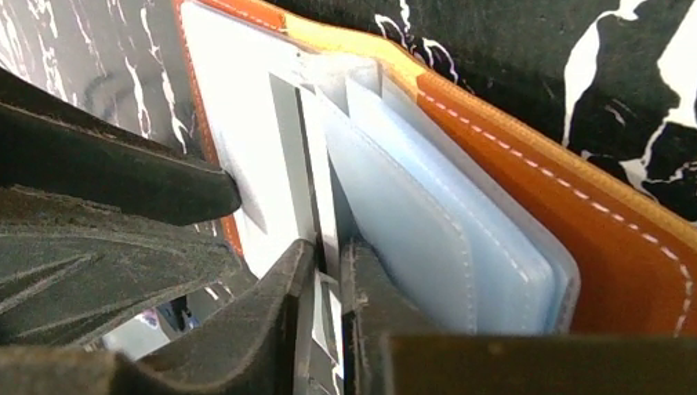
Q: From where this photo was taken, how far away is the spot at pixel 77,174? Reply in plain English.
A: I'd estimate 6.6 inches.
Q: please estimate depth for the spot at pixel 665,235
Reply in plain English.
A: I'd estimate 3.0 inches.
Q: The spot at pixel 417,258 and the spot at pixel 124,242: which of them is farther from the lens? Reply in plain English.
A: The more distant is the spot at pixel 124,242.
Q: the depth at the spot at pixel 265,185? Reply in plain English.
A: I'd say 6.4 inches.
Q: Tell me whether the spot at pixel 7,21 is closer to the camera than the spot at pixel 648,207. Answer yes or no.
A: No.
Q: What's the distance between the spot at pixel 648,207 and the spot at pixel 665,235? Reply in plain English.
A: roughly 0.2 inches
